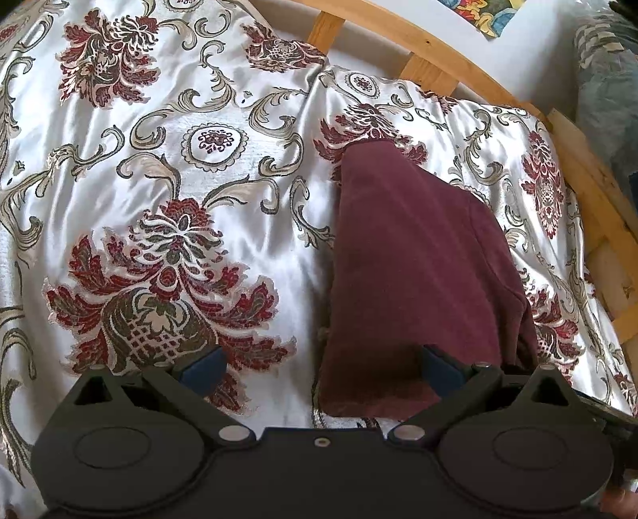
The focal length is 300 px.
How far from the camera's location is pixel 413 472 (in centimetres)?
4.7

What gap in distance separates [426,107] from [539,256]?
0.988ft

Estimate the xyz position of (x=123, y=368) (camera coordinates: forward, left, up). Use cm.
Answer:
(13.4, 11.1, -5.1)

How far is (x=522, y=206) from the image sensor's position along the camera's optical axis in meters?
0.365

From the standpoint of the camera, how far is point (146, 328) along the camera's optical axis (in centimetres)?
15.1

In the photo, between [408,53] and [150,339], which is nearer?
[150,339]

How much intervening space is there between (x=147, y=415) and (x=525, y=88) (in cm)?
83.3

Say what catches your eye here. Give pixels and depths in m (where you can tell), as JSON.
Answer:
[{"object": "bed", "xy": [207, 100], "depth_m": 0.281}, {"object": "maroon garment", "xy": [415, 272]}]

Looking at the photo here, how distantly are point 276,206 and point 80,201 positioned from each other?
0.545 ft

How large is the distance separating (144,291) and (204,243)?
61mm

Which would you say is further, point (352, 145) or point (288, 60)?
point (288, 60)

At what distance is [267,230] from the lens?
23.4 centimetres

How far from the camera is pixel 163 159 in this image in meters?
0.222

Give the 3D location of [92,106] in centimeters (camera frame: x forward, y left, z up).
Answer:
(19.1, 22.7, 16.7)

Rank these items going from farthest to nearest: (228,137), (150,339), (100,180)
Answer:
1. (228,137)
2. (100,180)
3. (150,339)

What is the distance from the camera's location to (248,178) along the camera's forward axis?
251 mm

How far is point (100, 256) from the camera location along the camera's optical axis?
15.7cm

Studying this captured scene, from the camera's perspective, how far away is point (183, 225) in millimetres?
210
